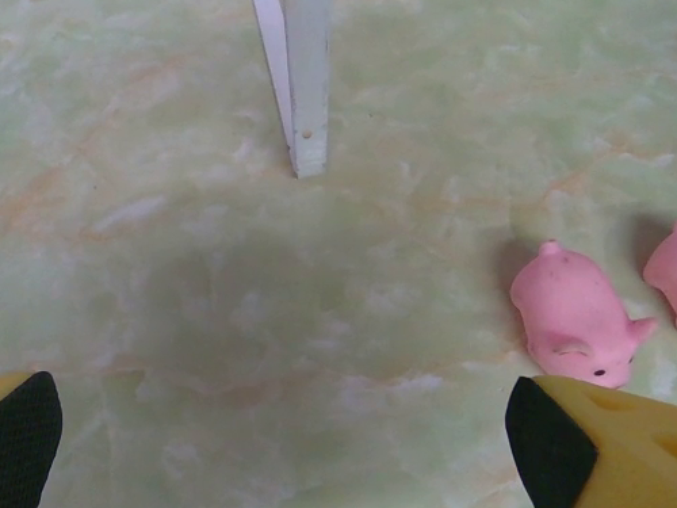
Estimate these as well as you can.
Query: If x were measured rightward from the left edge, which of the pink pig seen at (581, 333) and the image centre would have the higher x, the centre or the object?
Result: The object
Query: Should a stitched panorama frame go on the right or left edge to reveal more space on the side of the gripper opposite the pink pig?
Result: Left
